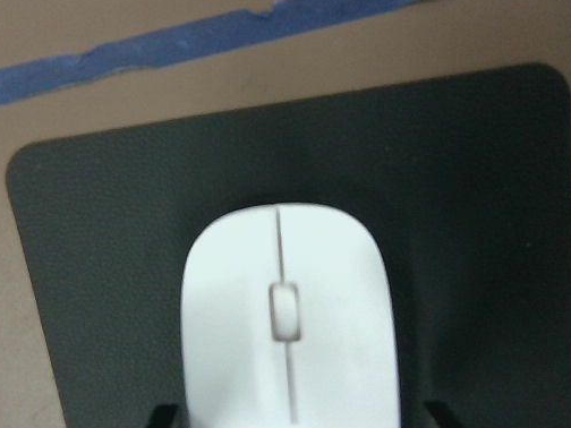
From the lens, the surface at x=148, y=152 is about 151 mm away.
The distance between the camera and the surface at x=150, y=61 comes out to 148 mm.
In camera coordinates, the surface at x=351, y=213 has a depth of 155 mm.
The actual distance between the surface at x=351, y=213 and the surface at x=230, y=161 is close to 39 mm.
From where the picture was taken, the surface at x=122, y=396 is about 163 mm away.
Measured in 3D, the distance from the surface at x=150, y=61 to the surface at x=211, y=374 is 90 mm.
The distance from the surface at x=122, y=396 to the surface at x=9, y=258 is 56 mm.
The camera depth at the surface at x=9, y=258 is 155 mm.
